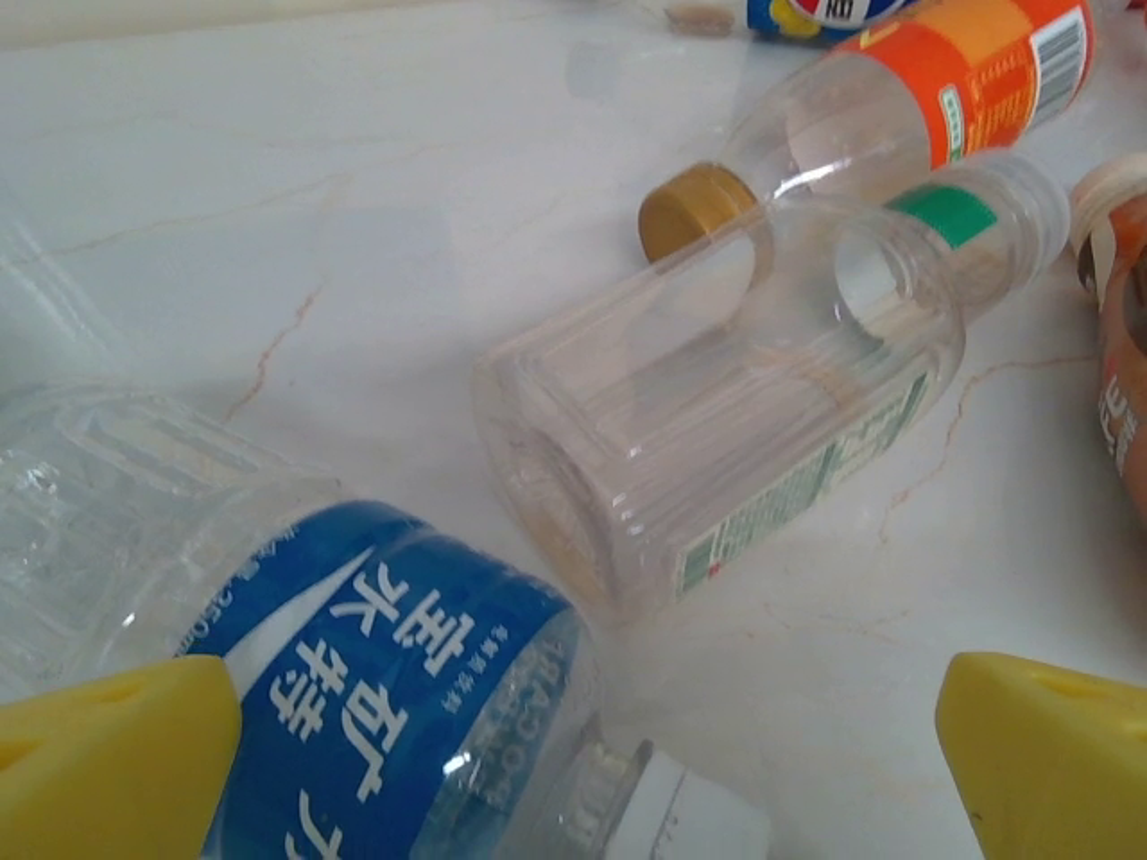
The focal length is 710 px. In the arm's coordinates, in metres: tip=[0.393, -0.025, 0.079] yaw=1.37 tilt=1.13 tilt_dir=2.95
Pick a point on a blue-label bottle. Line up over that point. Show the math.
Blue-label bottle: at (404, 672)
Where the gripper would land: (592, 742)
Gap right in the picture ≈ -0.024 m
Gap up in the picture ≈ 0.003 m
Picture right, in the arm's axes = (cos(yaw), sin(yaw)) = (cos(1.37), sin(1.37)) = (0.199, 0.980)
Picture up, in the arm's axes = (-sin(yaw), cos(yaw)) = (-0.980, 0.199)
Move = gap right × picture right + gap up × picture up = -0.024 × (0.199, 0.980) + 0.003 × (-0.980, 0.199) = (-0.008, -0.023) m
New position = tip + move = (0.393, -0.025) + (-0.008, -0.023) = (0.385, -0.048) m
Distance to move = √((-0.008)² + (-0.023)²) = 0.024 m
Lined up before the move (within 0.02 m)? 0.024 ≥ 0.02, so no
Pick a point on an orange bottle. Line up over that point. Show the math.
Orange bottle: at (932, 90)
Where the gripper would land: (592, 742)
Gap right in the picture ≈ 0.101 m
Gap up in the picture ≈ 0.166 m
Picture right, in the arm's axes = (cos(yaw), sin(yaw)) = (cos(1.37), sin(1.37)) = (0.199, 0.980)
Picture up, in the arm's axes = (-sin(yaw), cos(yaw)) = (-0.980, 0.199)
Move = gap right × picture right + gap up × picture up = 0.101 × (0.199, 0.980) + 0.166 × (-0.980, 0.199) = (-0.143, 0.132) m
New position = tip + move = (0.393, -0.025) + (-0.143, 0.132) = (0.250, 0.107) m
Distance to move = √((-0.143)² + 0.132²) = 0.195 m
Lined up before the move (within 0.02 m)? 0.195 ≥ 0.02, so no
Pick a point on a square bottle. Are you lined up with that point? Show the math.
Square bottle: at (717, 448)
Where the gripper would land: (592, 742)
Gap right in the picture ≈ 0.026 m
Gap up in the picture ≈ 0.050 m
Picture right, in the arm's axes = (cos(yaw), sin(yaw)) = (cos(1.37), sin(1.37)) = (0.199, 0.980)
Picture up, in the arm's axes = (-sin(yaw), cos(yaw)) = (-0.980, 0.199)
Move = gap right × picture right + gap up × picture up = 0.026 × (0.199, 0.980) + 0.050 × (-0.980, 0.199) = (-0.044, 0.035) m
New position = tip + move = (0.393, -0.025) + (-0.044, 0.035) = (0.349, 0.010) m
Distance to move = √((-0.044)² + 0.035²) = 0.056 m
Lined up (within 0.02 m)? 0.056 ≥ 0.02, so no
